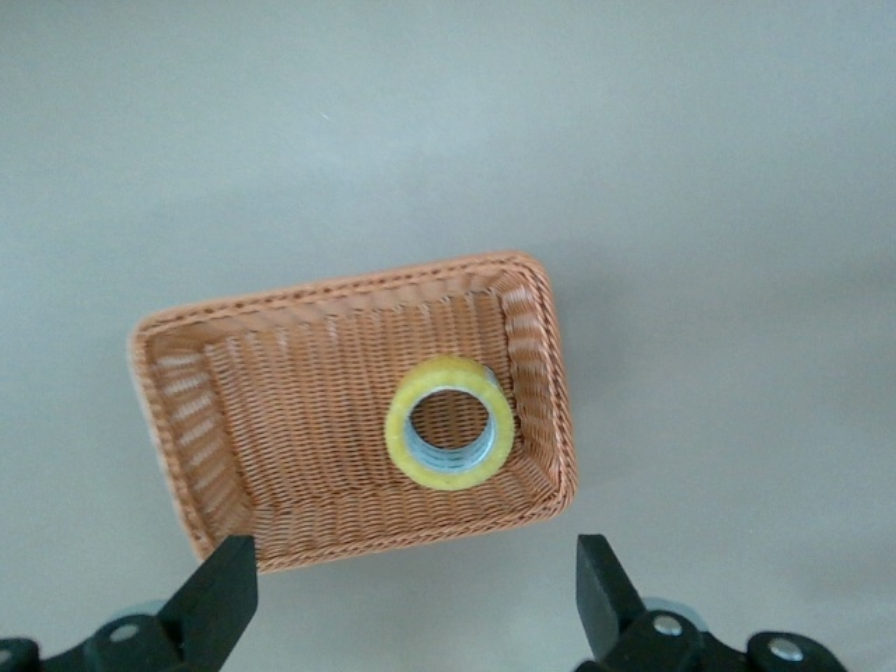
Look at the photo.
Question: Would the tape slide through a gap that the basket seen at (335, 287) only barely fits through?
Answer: Yes

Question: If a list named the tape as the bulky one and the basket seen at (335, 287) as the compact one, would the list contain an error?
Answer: Yes

